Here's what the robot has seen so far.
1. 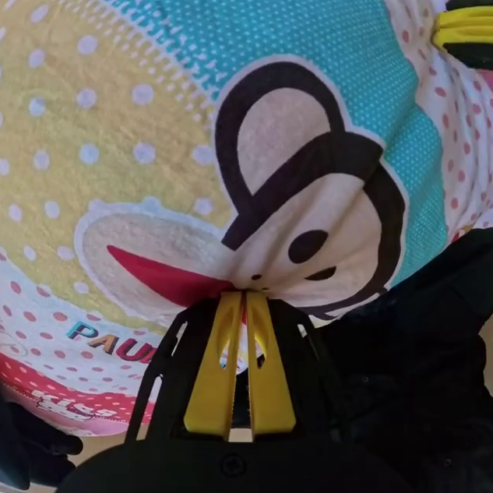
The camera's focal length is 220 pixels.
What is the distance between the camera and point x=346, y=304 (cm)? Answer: Approximately 20cm.
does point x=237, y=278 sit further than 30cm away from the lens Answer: No.
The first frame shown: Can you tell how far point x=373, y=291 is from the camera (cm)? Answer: Roughly 19cm from the viewpoint.
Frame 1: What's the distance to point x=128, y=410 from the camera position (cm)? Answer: Looks like 25cm.
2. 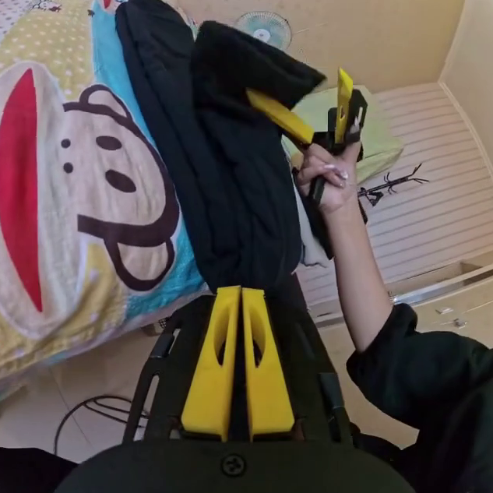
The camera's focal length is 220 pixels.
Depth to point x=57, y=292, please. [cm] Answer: About 11cm.
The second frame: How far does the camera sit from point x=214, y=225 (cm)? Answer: The camera is 23cm from point x=214, y=225.
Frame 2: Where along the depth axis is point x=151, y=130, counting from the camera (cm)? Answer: 23cm.
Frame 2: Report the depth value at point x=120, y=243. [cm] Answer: It's about 15cm away.
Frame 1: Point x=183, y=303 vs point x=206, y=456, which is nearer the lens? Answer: That would be point x=206, y=456.
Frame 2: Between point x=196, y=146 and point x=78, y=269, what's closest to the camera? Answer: The closer one is point x=78, y=269.
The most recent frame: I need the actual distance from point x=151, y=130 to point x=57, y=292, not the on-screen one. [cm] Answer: Roughly 20cm in a straight line.
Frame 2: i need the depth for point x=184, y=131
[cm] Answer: Point x=184, y=131 sits about 22cm away.
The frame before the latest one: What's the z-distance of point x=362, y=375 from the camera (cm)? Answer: Estimated at 40cm.
